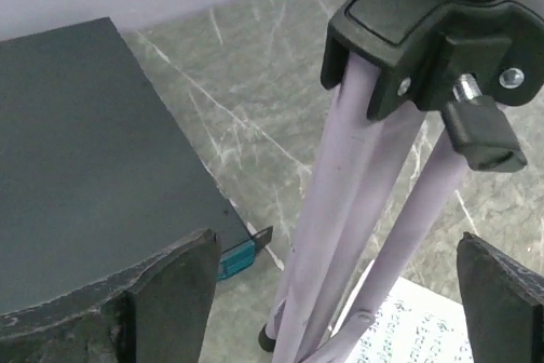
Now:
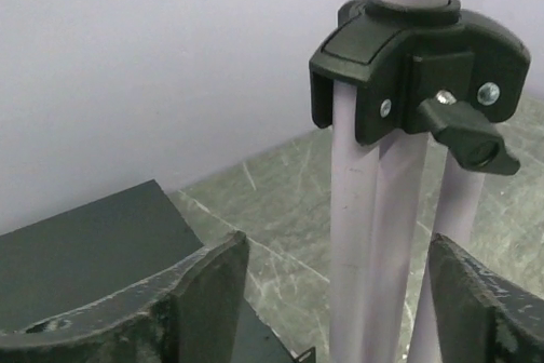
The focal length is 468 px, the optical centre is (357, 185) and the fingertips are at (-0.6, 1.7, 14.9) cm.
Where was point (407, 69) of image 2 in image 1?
[436, 47]
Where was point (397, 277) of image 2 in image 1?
[370, 217]
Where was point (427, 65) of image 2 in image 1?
[460, 49]
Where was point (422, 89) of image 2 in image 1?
[447, 71]
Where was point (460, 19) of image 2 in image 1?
out of view
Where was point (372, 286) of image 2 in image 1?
[345, 226]
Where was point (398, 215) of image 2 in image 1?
[384, 167]
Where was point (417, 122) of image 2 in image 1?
[431, 103]
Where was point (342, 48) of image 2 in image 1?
[370, 15]
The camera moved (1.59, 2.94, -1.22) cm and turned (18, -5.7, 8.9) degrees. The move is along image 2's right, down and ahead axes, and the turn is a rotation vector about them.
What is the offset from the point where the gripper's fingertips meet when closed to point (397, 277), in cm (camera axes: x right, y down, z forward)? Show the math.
In image 1: (370, 217)
Lens distortion: small
With the camera's turn undone = (370, 217) rotated by (-18, 5.7, -8.9) degrees = (437, 367)
Disparity in y = 367 − 277 = 90 px
Pixels from centre = 367 − 185 = 182 px
Depth = (focal length × move down − pixels from centre × move ahead) / disparity = (468 × 2.94 − 182 × (-1.22)) / 90 = (1375.92 − (-222.04)) / 90 = 1597.96 / 90 = 17.8 cm
Right of the camera = (x − centre x) × depth / focal length = (397 − 357) × 17.8 / 468 = 1.5 cm
Down from the camera = (y − centre y) × depth / focal length = (277 − 185) × 17.8 / 468 = 3.5 cm
Offset = (right, down, depth) − fingertips = (1.5, 3.5, 17.8) − (-0.6, 1.7, 14.9) = (2.1, 1.8, 2.9) cm
Between the fingers? no
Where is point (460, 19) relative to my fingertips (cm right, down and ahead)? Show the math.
In image 1: out of view, so can't triangulate
Depth ≈ 14.2 cm
Right of the camera = (x − centre x) × depth / focal length = (460 − 357) × 14.2 / 468 = 3.1 cm
Down from the camera = (y − centre y) × depth / focal length = (19 − 185) × 14.2 / 468 = -5.0 cm
Offset = (right, down, depth) − fingertips = (3.1, -5.0, 14.2) − (-0.6, 1.7, 14.9) = (3.7, -6.7, -0.7) cm
Between the fingers? no
